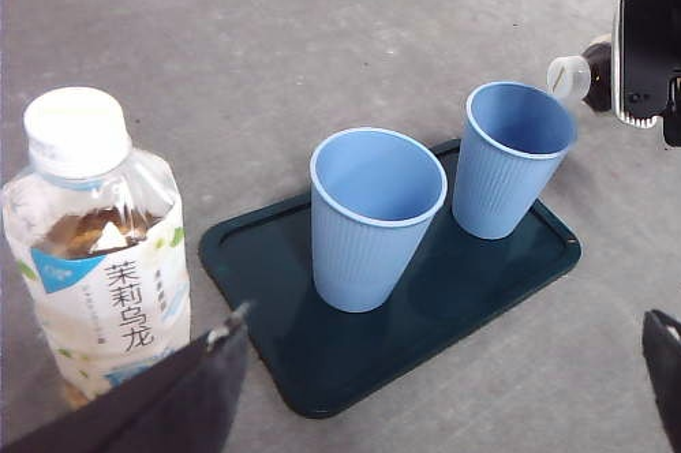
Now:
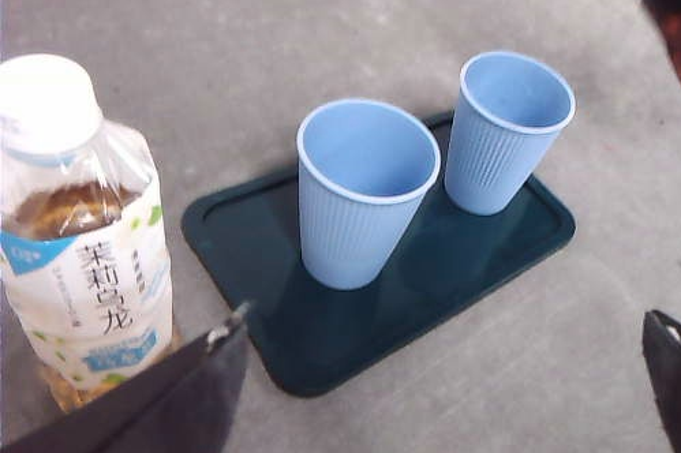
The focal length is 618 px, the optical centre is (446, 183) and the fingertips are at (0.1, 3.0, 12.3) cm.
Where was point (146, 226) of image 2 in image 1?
[169, 247]
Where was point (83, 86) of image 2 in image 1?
[115, 116]
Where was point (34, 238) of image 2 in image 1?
[67, 256]
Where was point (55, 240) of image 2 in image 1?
[86, 259]
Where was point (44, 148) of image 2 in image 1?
[77, 172]
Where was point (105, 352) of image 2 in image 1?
[126, 369]
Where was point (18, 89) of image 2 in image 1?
[55, 118]
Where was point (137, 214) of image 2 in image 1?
[161, 235]
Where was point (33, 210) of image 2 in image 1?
[65, 231]
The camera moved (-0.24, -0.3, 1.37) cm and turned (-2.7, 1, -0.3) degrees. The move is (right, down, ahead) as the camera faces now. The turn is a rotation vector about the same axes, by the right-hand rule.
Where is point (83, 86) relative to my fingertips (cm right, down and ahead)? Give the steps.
In image 1: (115, 116)
Lens distortion: small
Without the rotation = (115, 116) rotated by (2.7, -1, 0.3) degrees = (99, 84)
Shift in x = 99 - 83 = 16 px
Pixels from centre = 99 - 446 = -347 px
Depth = (focal length · move right - pixels from centre · move ahead) / shift = (618 · (-0.24) - (-347) · 1.37) / 16 = (-148.32 - (-475.39)) / 16 = 327.07 / 16 = 20.4 cm
Right of the camera = (x - centre x) · depth / focal length = (83 - 446) · 20.4 / 618 = -12.0 cm
Down from the camera = (y - centre y) · depth / focal length = (86 - 183) · 20.4 / 618 = -3.2 cm
Offset = (right, down, depth) - fingertips = (-12.0, -3.2, 20.4) - (0.1, 3.0, 12.3) = (-12.1, -6.2, 8.1) cm
Between the fingers? no
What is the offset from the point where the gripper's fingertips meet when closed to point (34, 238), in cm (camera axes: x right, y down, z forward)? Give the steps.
In image 1: (67, 256)
Lens distortion: small
Without the rotation = (67, 256) rotated by (2.7, -1, 0.3) degrees = (53, 225)
Shift in x = 53 - 34 = 19 px
Pixels from centre = 53 - 446 = -393 px
Depth = (focal length · move right - pixels from centre · move ahead) / shift = (618 · (-0.24) - (-393) · 1.37) / 19 = (-148.32 - (-538.41)) / 19 = 390.09 / 19 = 20.5 cm
Right of the camera = (x - centre x) · depth / focal length = (34 - 446) · 20.5 / 618 = -13.7 cm
Down from the camera = (y - centre y) · depth / focal length = (238 - 183) · 20.5 / 618 = 1.8 cm
Offset = (right, down, depth) - fingertips = (-13.7, 1.8, 20.5) - (0.1, 3.0, 12.3) = (-13.8, -1.2, 8.2) cm
Between the fingers? no
